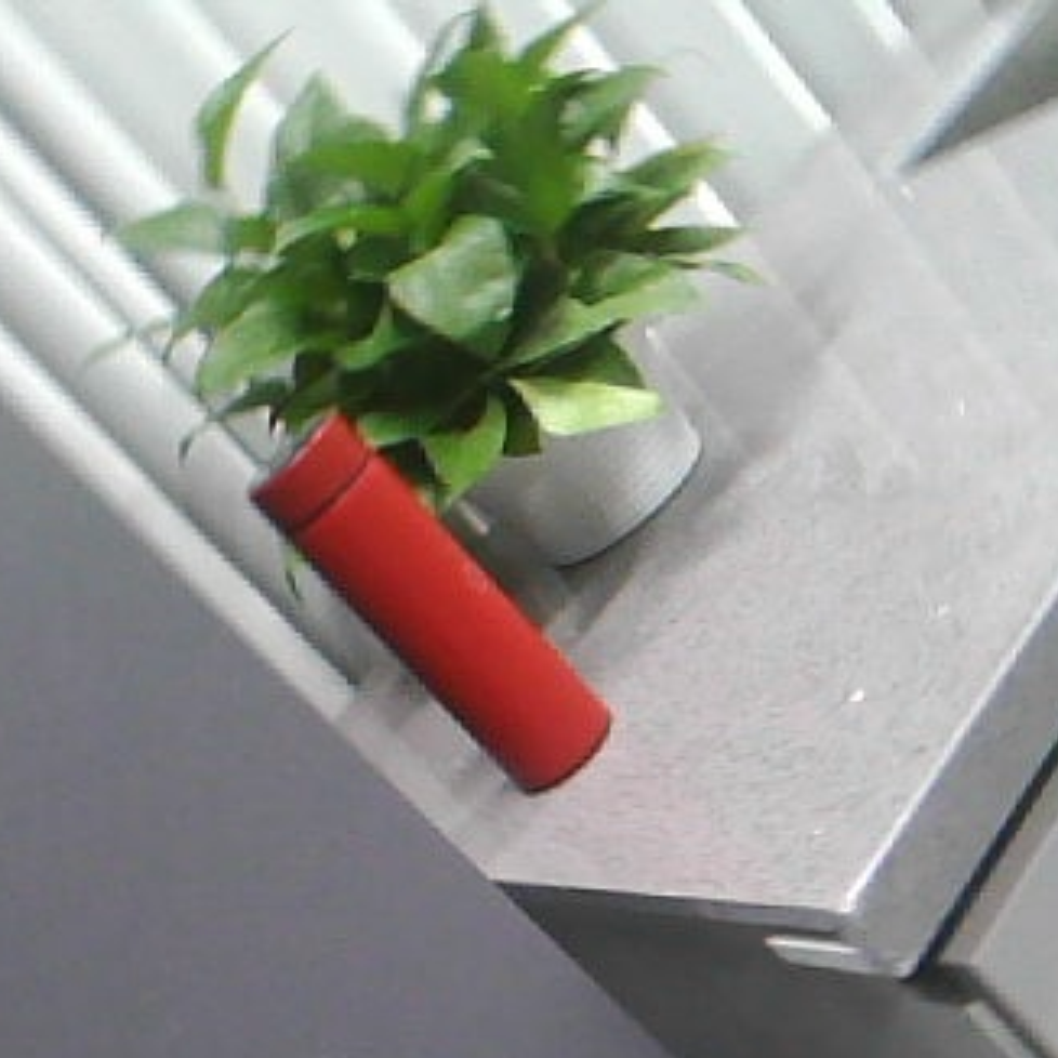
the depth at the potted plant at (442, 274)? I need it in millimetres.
962mm.
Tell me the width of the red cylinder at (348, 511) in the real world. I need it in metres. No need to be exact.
0.06m.
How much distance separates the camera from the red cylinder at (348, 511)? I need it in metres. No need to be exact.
0.84m.
